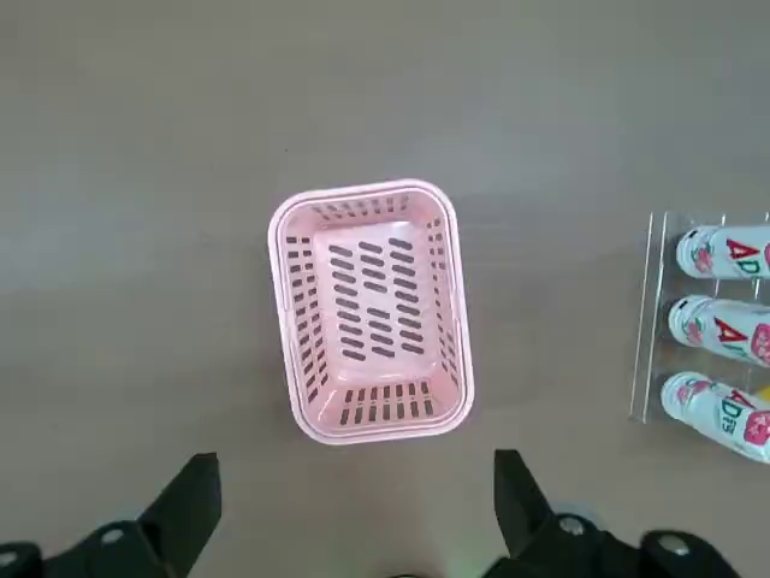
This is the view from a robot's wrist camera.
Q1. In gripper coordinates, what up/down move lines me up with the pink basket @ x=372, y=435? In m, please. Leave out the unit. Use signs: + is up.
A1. -0.142

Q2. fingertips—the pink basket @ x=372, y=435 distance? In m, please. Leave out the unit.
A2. 0.365

